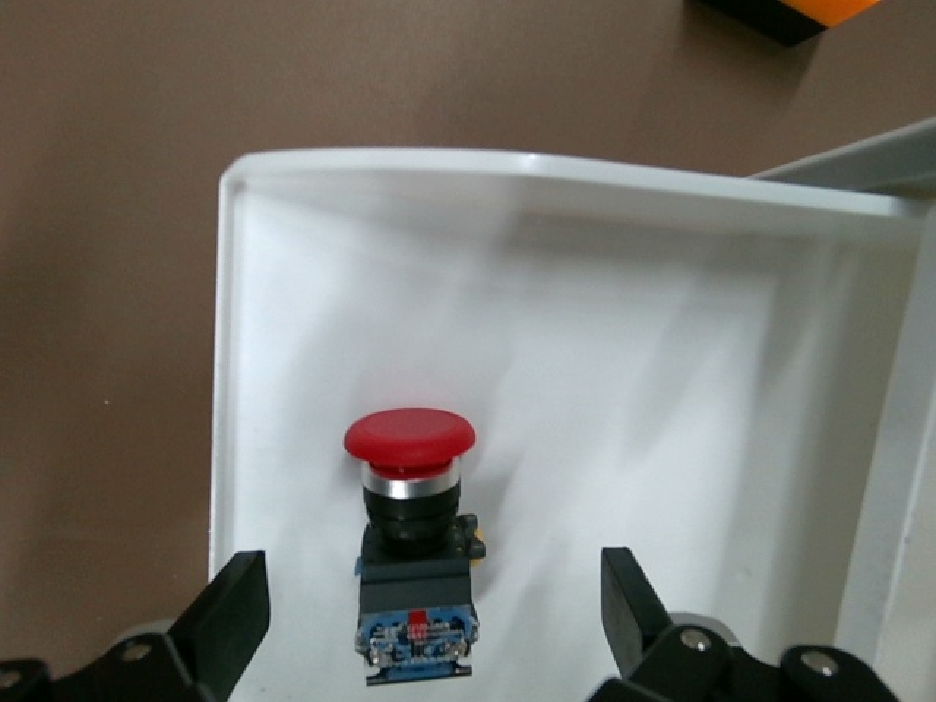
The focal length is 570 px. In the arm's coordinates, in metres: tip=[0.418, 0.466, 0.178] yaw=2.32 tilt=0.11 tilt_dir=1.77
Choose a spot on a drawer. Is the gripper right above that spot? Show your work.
Drawer: at (660, 410)
Where the gripper would land: (433, 558)
Error right in the image ≈ 0.081 m
Error up in the image ≈ 0.033 m
Image right, in the arm's axes = (cos(yaw), sin(yaw)) = (cos(2.32), sin(2.32)) = (-0.681, 0.732)
Image up, in the arm's axes = (-sin(yaw), cos(yaw)) = (-0.732, -0.681)
Move = error right * image right + error up * image up = 0.081 * (-0.681, 0.732) + 0.033 * (-0.732, -0.681) = (-0.079, 0.037) m
Goal = tip + move = (0.418, 0.466) + (-0.079, 0.037) = (0.339, 0.503) m
Length of the move = sqrt((-0.079)^2 + 0.037^2) = 0.087 m
Lined up (within 0.02 m)? 0.087 >= 0.02, so no
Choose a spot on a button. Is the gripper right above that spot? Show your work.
Button: at (411, 534)
Where the gripper would land: (433, 558)
Error right in the image ≈ -0.007 m
Error up in the image ≈ 0.006 m
Image right, in the arm's axes = (cos(yaw), sin(yaw)) = (cos(2.32), sin(2.32)) = (-0.681, 0.732)
Image up, in the arm's axes = (-sin(yaw), cos(yaw)) = (-0.732, -0.681)
Move = error right * image right + error up * image up = -0.007 * (-0.681, 0.732) + 0.006 * (-0.732, -0.681) = (0.000, -0.009) m
Goal = tip + move = (0.418, 0.466) + (0.000, -0.009) = (0.418, 0.457) m
Length of the move = sqrt(0.000^2 + (-0.009)^2) = 0.009 m
Lined up (within 0.02 m)? 0.009 < 0.02, so yes
